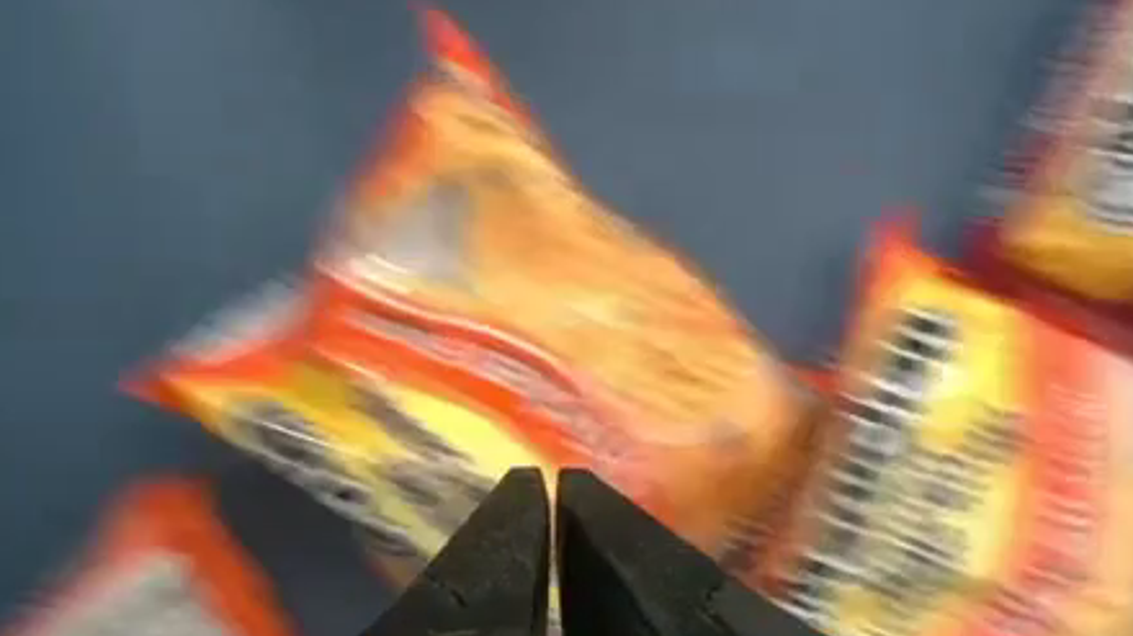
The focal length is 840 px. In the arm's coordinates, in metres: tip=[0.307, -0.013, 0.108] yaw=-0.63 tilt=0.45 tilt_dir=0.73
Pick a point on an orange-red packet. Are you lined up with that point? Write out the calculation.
Orange-red packet: pixel (469, 377)
Going straight down, the gripper lands at: (472, 469)
Error right in the picture: about -0.005 m
Error up in the picture: about 0.021 m
Picture right, in the arm's axes = (cos(yaw), sin(yaw)) = (cos(-0.63), sin(-0.63)) = (0.808, -0.589)
Picture up, in the arm's axes = (-sin(yaw), cos(yaw)) = (0.589, 0.808)
Move = error right * picture right + error up * picture up = -0.005 * (0.808, -0.589) + 0.021 * (0.589, 0.808) = (0.008, 0.020) m
Goal = tip + move = (0.307, -0.013) + (0.008, 0.020) = (0.315, 0.007) m
Length of the move = sqrt(0.008^2 + 0.020^2) = 0.022 m
Lined up (within 0.02 m)? 0.022 >= 0.02, so no
